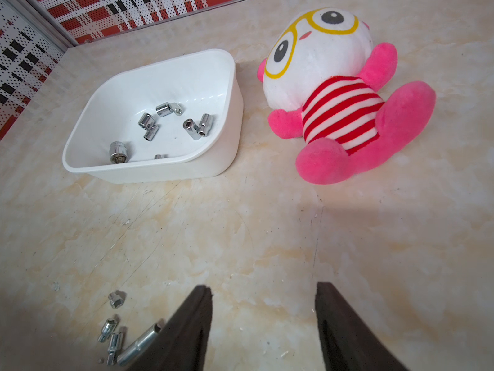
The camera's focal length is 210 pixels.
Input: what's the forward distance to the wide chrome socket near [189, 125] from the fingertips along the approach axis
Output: 9.5 in
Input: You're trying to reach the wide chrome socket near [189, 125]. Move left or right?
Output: left
